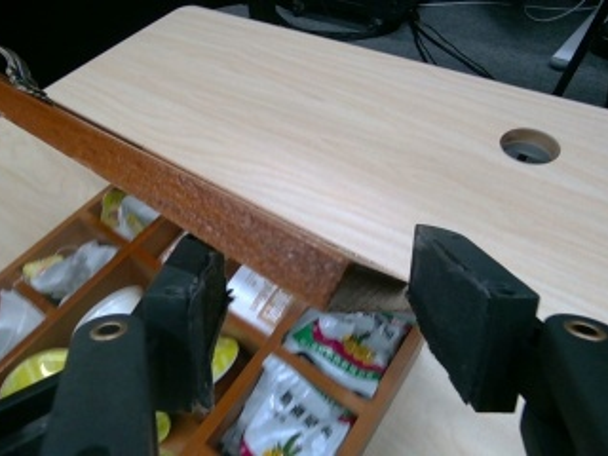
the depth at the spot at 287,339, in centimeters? about 23.3 centimeters
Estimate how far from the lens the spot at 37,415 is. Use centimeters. about 5.9 centimeters
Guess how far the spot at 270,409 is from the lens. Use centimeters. about 21.7 centimeters
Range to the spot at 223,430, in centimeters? about 20.9 centimeters
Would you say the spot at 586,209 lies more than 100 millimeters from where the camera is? yes
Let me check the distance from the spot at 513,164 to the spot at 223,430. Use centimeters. about 32.0 centimeters
